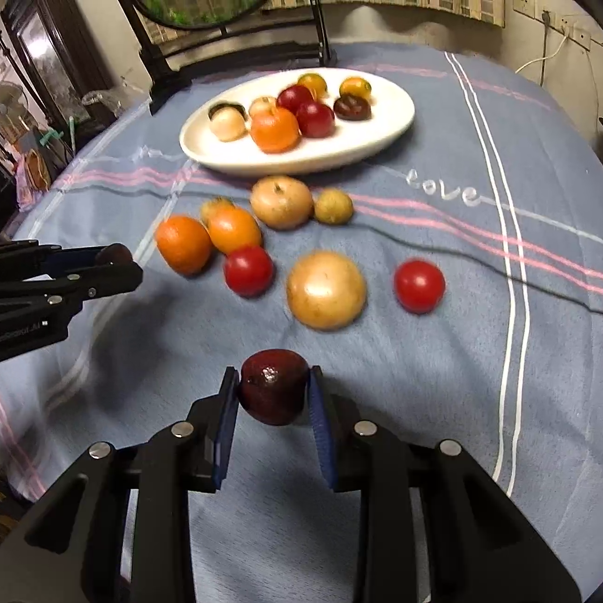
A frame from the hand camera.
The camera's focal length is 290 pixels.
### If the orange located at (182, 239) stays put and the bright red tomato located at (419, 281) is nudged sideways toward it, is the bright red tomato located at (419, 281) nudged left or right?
left

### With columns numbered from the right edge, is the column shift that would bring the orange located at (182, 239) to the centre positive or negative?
negative

